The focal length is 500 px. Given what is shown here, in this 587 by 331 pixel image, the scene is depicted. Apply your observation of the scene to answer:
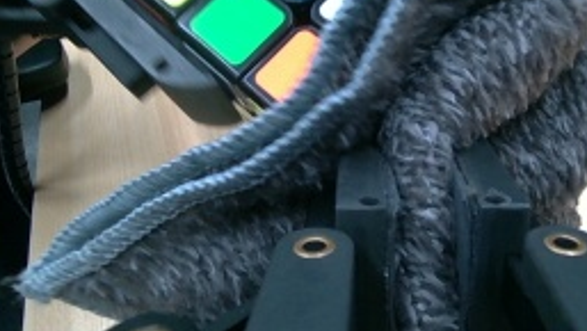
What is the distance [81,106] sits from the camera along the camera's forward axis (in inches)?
15.34

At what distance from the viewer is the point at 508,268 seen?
0.223ft

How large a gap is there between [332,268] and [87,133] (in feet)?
1.093

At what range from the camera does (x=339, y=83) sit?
7.7cm

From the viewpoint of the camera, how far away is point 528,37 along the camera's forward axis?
72 mm

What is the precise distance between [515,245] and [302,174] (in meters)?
0.035

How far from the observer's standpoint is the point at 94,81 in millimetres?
414

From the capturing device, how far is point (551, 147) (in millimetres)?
85

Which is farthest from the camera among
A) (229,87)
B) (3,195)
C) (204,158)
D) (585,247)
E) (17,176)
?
(3,195)

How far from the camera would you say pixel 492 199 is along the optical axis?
0.070m

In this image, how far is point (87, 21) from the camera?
4.45 inches

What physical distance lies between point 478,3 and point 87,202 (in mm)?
281

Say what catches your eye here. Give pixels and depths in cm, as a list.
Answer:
- bunched grey cloth [478, 62]: 7.4 cm

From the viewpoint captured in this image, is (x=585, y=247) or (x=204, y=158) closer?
(x=585, y=247)

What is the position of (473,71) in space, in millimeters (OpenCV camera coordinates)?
(28, -15, 74)

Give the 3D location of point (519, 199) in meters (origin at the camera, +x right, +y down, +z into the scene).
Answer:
(0.033, 0.005, 0.068)

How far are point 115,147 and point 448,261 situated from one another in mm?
301
